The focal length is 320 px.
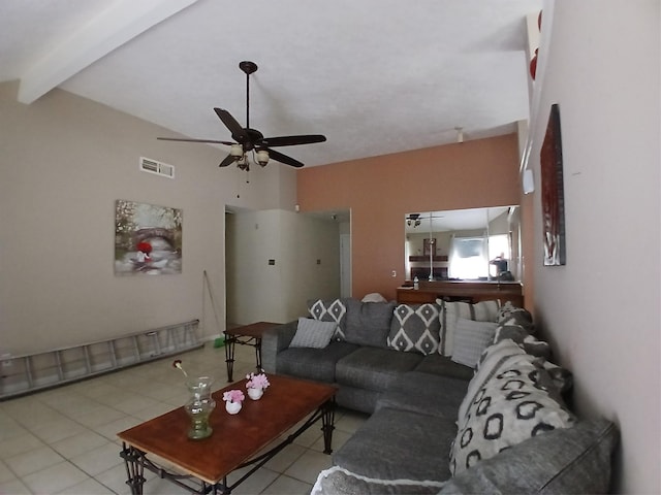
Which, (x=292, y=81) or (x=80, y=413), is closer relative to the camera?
(x=80, y=413)

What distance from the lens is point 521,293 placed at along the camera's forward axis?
4.38 metres

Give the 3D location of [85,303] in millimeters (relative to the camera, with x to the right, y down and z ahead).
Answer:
(-2804, 643, 3650)

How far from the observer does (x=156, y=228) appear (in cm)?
437

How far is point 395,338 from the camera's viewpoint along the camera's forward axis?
2.99 meters

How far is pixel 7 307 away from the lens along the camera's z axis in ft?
10.2

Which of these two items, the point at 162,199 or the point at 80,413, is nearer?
the point at 80,413

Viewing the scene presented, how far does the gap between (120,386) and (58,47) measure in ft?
10.7

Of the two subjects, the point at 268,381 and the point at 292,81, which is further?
the point at 292,81

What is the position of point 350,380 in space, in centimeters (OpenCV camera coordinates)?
(17, 109, 262)

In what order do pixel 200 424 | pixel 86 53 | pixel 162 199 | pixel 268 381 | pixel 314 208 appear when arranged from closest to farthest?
pixel 200 424 < pixel 268 381 < pixel 86 53 < pixel 162 199 < pixel 314 208

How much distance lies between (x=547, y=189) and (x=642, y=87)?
1.04m

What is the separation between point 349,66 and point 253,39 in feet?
3.01

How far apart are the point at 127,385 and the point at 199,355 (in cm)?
112

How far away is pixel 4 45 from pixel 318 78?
264 centimetres

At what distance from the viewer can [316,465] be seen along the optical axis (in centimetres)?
203

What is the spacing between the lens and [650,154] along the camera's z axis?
572 millimetres

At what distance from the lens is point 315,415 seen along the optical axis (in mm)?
2111

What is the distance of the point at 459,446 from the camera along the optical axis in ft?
3.72

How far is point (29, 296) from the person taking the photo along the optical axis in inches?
127

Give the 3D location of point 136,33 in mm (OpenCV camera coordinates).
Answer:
(-1450, -1604, 2391)

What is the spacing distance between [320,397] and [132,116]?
4.19m

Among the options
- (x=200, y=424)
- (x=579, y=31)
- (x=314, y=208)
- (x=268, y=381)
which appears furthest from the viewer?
(x=314, y=208)
